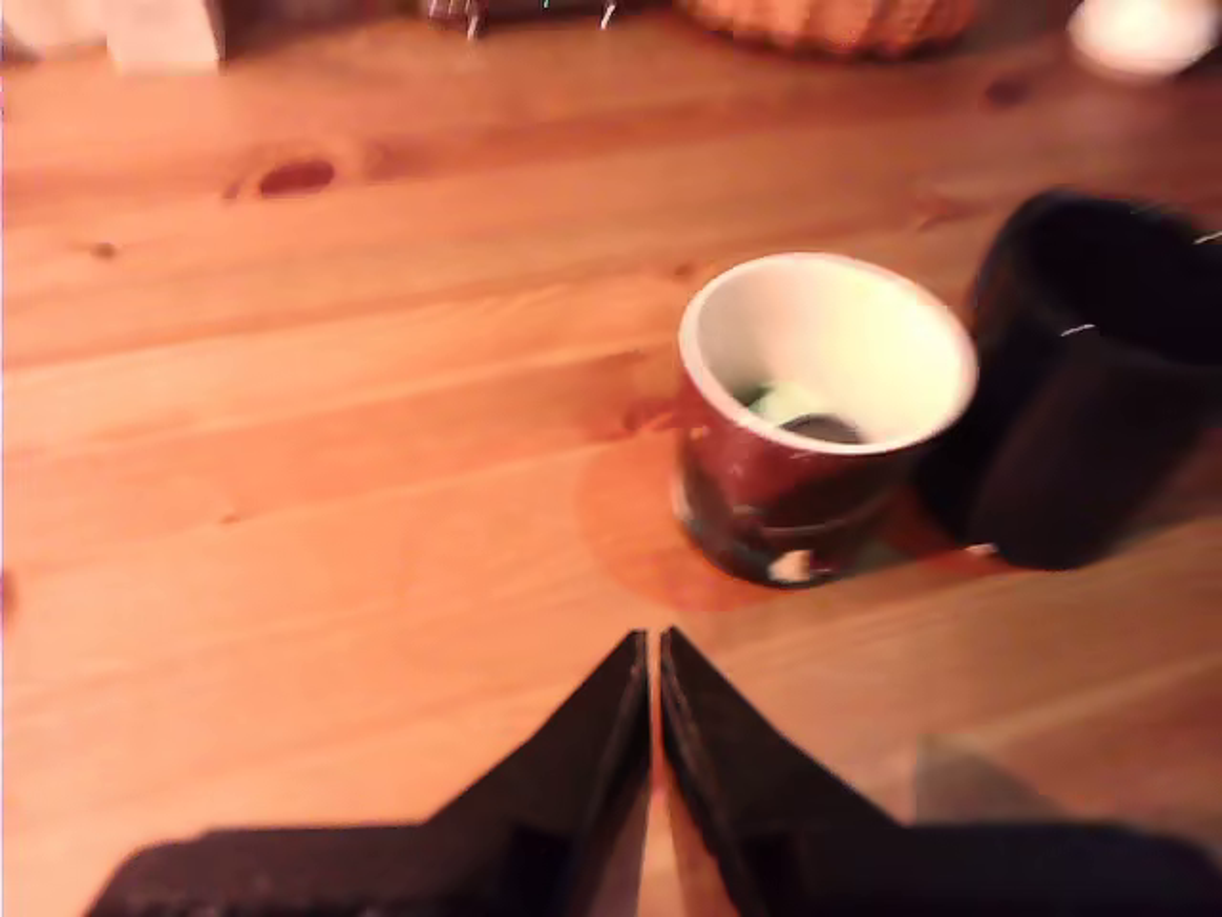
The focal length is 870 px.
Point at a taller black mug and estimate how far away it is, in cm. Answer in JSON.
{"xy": [1093, 402], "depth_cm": 24.8}
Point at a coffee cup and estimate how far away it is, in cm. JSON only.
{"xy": [827, 411], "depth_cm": 30.2}
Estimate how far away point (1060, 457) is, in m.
0.266
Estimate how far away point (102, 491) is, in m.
0.298
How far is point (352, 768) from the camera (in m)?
0.244
